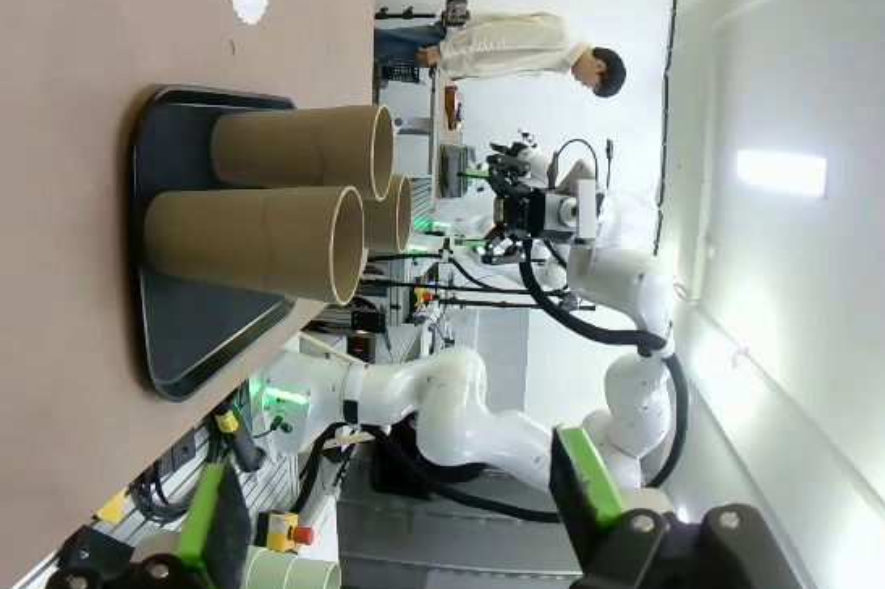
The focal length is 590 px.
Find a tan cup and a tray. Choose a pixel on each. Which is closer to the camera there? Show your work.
Tan cup: pixel (282, 240), depth ≈ 38.8 cm
Tray: pixel (196, 327), depth ≈ 50.8 cm
Depths: 38.8 < 50.8
Closer: tan cup
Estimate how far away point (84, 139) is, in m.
0.347
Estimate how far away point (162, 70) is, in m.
0.430
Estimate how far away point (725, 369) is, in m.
3.036
